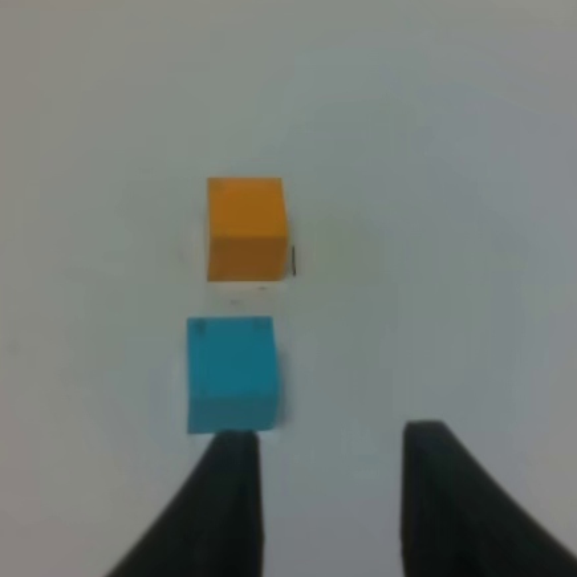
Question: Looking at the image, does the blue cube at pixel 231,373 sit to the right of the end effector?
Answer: no

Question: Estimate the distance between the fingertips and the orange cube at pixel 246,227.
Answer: approximately 295 mm

